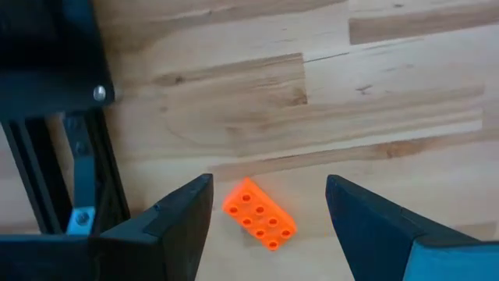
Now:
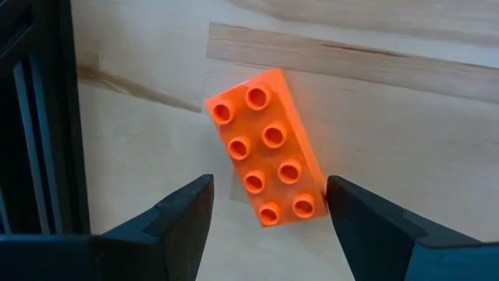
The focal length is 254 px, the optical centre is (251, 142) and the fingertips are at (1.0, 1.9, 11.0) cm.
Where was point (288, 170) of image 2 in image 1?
[272, 221]
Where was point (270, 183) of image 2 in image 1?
[267, 230]
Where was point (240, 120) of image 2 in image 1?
[242, 210]
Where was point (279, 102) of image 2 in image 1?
[255, 195]
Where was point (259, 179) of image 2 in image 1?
[261, 231]
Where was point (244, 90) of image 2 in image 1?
[239, 197]
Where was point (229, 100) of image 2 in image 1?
[234, 203]
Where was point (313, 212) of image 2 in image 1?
[290, 233]
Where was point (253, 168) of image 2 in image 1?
[257, 227]
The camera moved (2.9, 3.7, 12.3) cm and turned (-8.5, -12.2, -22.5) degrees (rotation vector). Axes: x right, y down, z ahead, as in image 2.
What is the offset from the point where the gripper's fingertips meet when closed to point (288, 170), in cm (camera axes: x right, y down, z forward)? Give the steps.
Match in image 1: (272, 221)
Lens distortion: small
Without the rotation = (272, 221) rotated by (8.5, 12.2, 22.5) degrees = (300, 196)
Disparity in y = 196 - 170 = 26 px
Pixels from centre = 196 - 142 = 54 px
Depth = (focal length × move down - pixels from centre × move ahead) / disparity = (254 × 3.7 - 54 × 12.3) / 26 = (939.8 - 664.2) / 26 = 275.6 / 26 = 10.6 cm
Right of the camera = (x - centre x) × depth / focal length = (288 - 251) × 10.6 / 254 = 1.5 cm
Down from the camera = (y - centre y) × depth / focal length = (170 - 142) × 10.6 / 254 = 1.2 cm
Offset = (right, down, depth) - fingertips = (1.5, 1.2, 10.6) - (1.0, 1.9, 11.0) = (0.5, -0.7, -0.4) cm
If I closed now, would that point be between the fingertips? yes
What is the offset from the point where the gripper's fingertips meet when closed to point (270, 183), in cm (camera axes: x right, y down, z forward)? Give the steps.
Match in image 1: (267, 230)
Lens distortion: small
Without the rotation = (267, 230) rotated by (8.5, 12.2, 22.5) degrees = (292, 202)
Disparity in x = 292 - 270 = 22 px
Pixels from centre = 292 - 251 = 41 px
Depth = (focal length × move right - pixels from centre × move ahead) / disparity = (254 × 2.9 - 41 × 12.3) / 22 = (736.6 - 504.3) / 22 = 232.3 / 22 = 10.6 cm
Right of the camera = (x - centre x) × depth / focal length = (270 - 251) × 10.6 / 254 = 0.8 cm
Down from the camera = (y - centre y) × depth / focal length = (183 - 142) × 10.6 / 254 = 1.7 cm
Offset = (right, down, depth) - fingertips = (0.8, 1.7, 10.6) - (1.0, 1.9, 11.0) = (-0.2, -0.2, -0.4) cm
If I closed now, would that point be between the fingertips? yes
